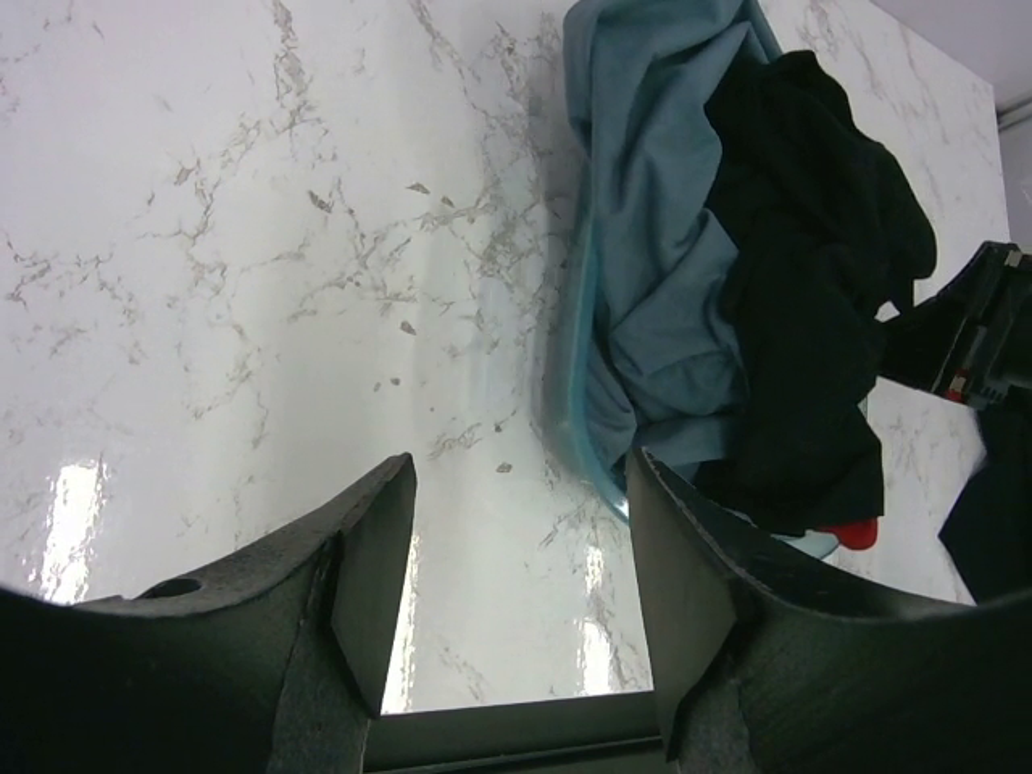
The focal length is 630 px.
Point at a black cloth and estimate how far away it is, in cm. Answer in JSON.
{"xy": [818, 208], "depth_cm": 35.2}
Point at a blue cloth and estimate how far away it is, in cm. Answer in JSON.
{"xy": [647, 60], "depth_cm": 34.3}
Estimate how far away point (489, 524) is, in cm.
38.4
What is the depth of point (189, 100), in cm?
33.9
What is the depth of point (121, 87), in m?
0.32
